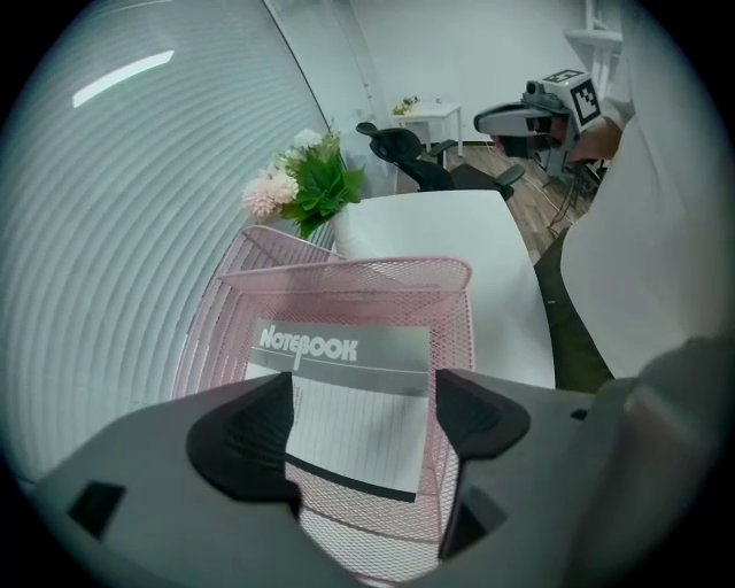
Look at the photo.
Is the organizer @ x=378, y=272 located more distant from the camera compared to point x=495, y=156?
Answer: Nope
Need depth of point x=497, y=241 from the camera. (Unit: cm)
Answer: About 40.9 cm
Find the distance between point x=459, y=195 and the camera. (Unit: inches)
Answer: About 21.1 in
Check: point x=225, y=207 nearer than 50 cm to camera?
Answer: Yep
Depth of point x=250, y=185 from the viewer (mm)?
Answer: About 209 mm
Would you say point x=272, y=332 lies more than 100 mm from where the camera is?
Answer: Yep
